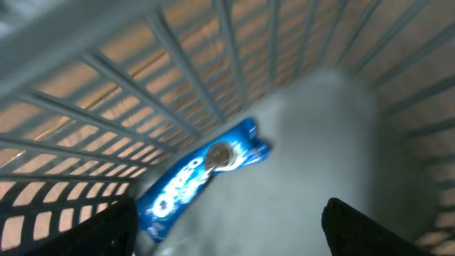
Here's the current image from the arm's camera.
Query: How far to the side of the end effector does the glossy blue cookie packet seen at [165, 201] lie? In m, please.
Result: 0.079 left
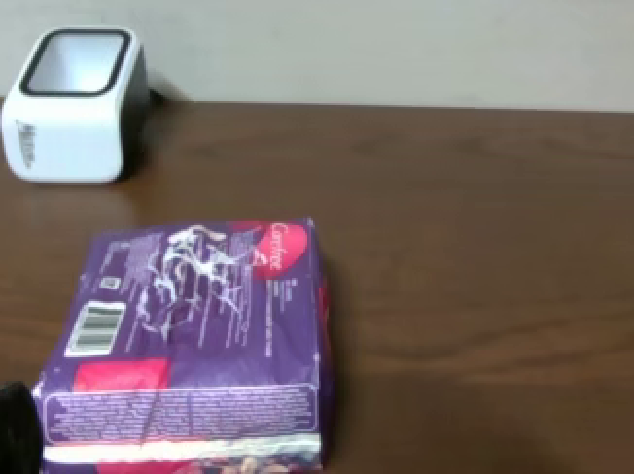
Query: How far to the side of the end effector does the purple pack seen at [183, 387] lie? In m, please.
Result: 0.063 left
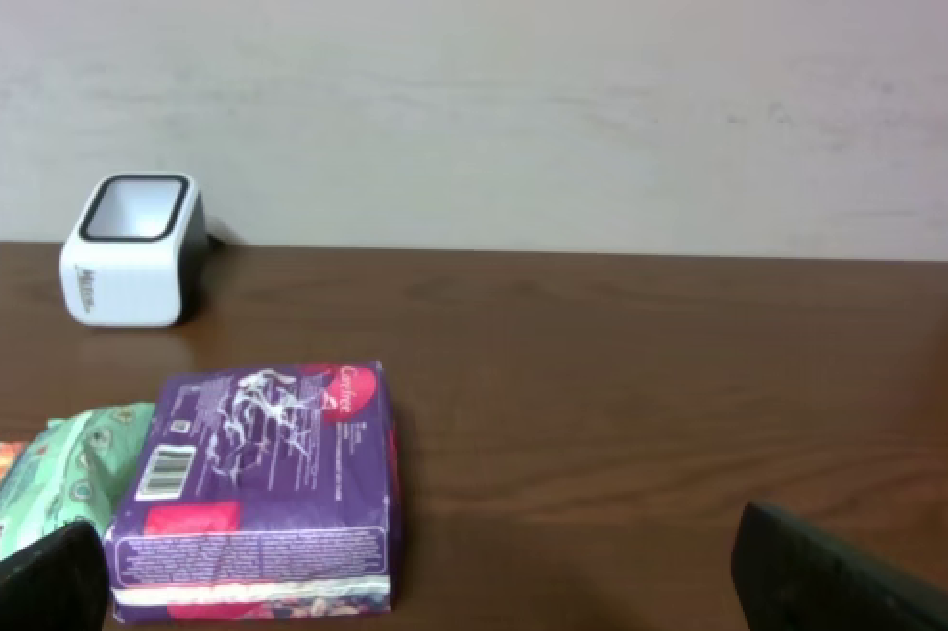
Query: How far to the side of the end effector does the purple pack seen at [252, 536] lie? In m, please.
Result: 0.061 left
